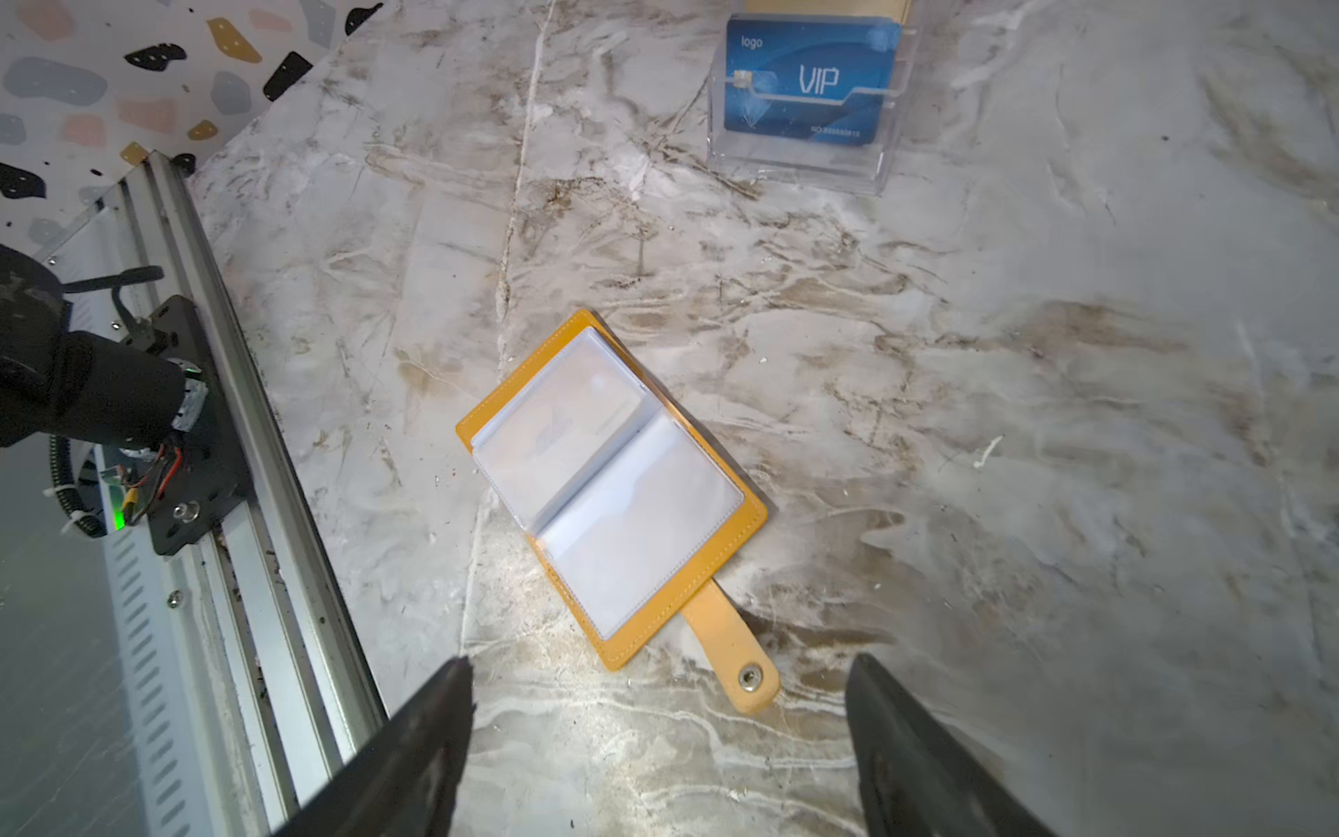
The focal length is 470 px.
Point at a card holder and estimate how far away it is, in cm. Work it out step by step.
Location: (612, 492)
Endpoints: (510, 375), (779, 691)
Size in pixels = sqrt((779 - 510)^2 + (691 - 375)^2) = 415 px
Actual size ≈ 20.6 cm
Depth = focal length * actual size / size in pixels = 470 * 20.6 / 415 = 23.3 cm
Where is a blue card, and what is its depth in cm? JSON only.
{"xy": [804, 79], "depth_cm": 25.8}
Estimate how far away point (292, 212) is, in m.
0.39
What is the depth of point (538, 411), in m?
0.26
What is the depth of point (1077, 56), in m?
0.26
